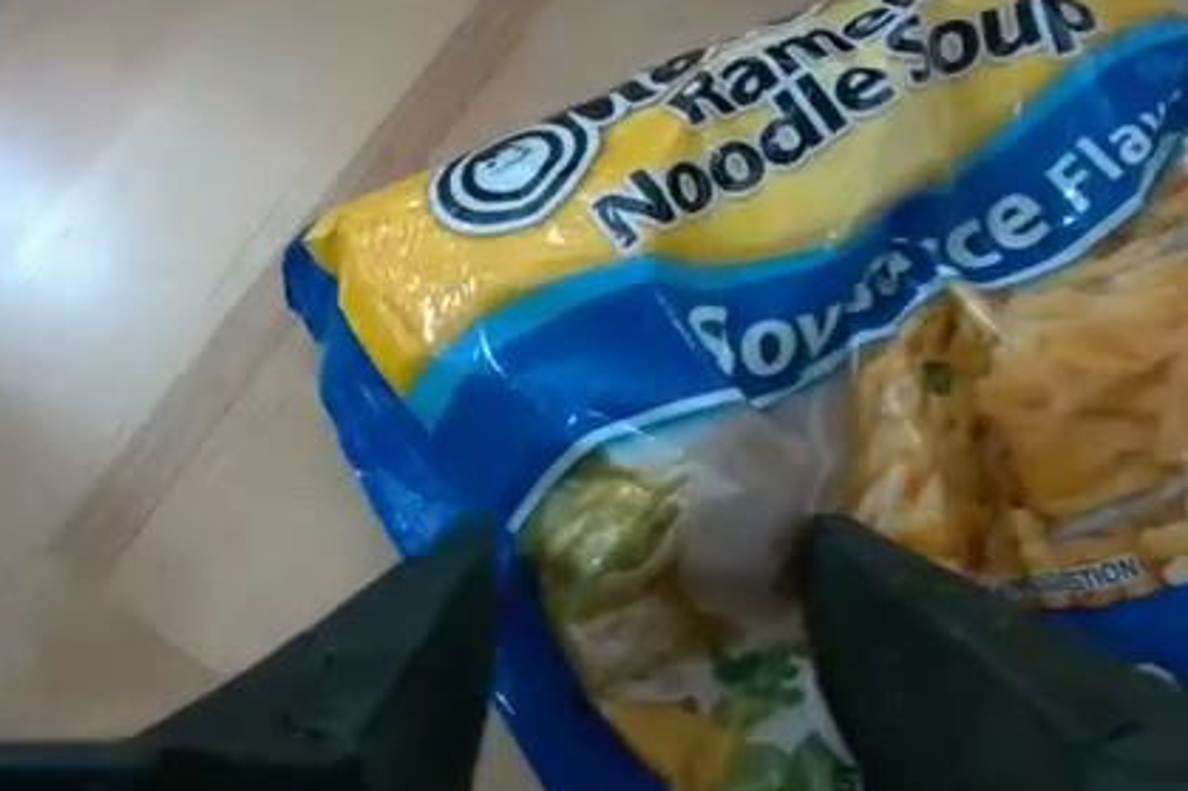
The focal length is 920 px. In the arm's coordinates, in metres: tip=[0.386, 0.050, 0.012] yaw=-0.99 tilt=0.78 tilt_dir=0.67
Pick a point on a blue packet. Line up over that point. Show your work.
Blue packet: pixel (877, 327)
Where the gripper would land: (656, 553)
Gap right in the picture ≈ 0.026 m
Gap up in the picture ≈ 0.021 m
Picture right, in the arm's axes = (cos(yaw), sin(yaw)) = (cos(-0.99), sin(-0.99)) = (0.549, -0.836)
Picture up, in the arm's axes = (-sin(yaw), cos(yaw)) = (0.836, 0.549)
Move = gap right × picture right + gap up × picture up = 0.026 × (0.549, -0.836) + 0.021 × (0.836, 0.549) = (0.032, -0.010) m
New position = tip + move = (0.386, 0.050) + (0.032, -0.010) = (0.418, 0.040) m
Length of the move = √(0.032² + (-0.010)²) = 0.034 m
Lined up already (within 0.02 m)? 0.034 ≥ 0.02, so no
